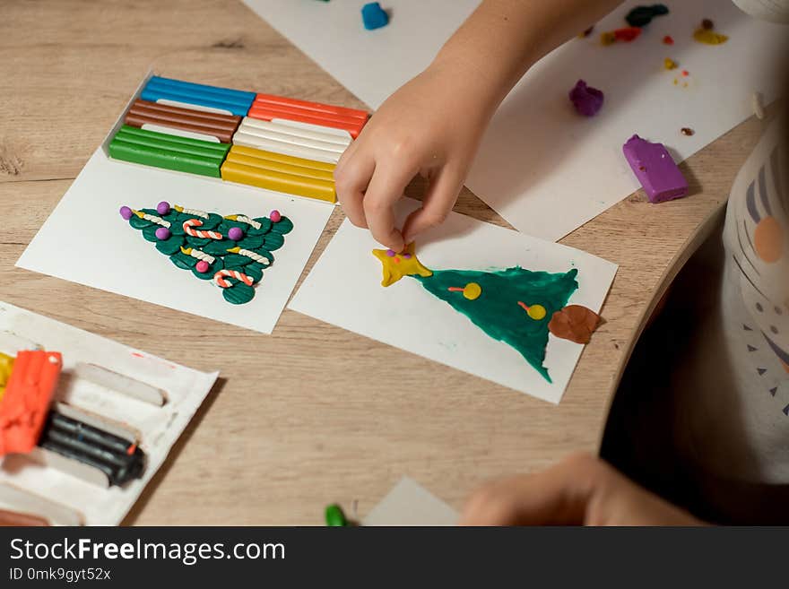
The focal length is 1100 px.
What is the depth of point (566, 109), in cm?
57.9
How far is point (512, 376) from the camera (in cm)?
49.1
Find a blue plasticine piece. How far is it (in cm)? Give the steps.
Position in the image: (198, 95)
Opposite edges: (145, 87), (251, 103)
Span in the image = sqrt((251 - 145)^2 + (103 - 87)^2) = 107 px
Real span: about 5.6 cm
Distance from the camera = focal length * real span / span in the image = 1100 * 5.6 / 107 = 57.6 cm
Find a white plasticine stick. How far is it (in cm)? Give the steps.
Position in the image: (284, 148)
Opposite edges: (233, 137), (339, 159)
Span in the image = sqrt((339 - 233)^2 + (159 - 137)^2) = 108 px
Real span: about 5.4 cm
Distance from the camera = focal length * real span / span in the image = 1100 * 5.4 / 108 = 55.0 cm
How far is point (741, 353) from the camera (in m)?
0.56
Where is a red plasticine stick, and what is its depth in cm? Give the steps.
Position in the image: (308, 113)
Opposite edges: (252, 104), (366, 122)
Span in the image = sqrt((366 - 252)^2 + (122 - 104)^2) = 115 px
Real span: about 5.9 cm
Distance from the camera = focal length * real span / span in the image = 1100 * 5.9 / 115 = 56.4 cm
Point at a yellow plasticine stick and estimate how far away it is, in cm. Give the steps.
Position in the image: (279, 181)
Opposite edges: (221, 168), (335, 194)
Span in the image = sqrt((335 - 221)^2 + (194 - 168)^2) = 117 px
Real span: about 5.8 cm
Distance from the camera = focal length * real span / span in the image = 1100 * 5.8 / 117 = 54.5 cm
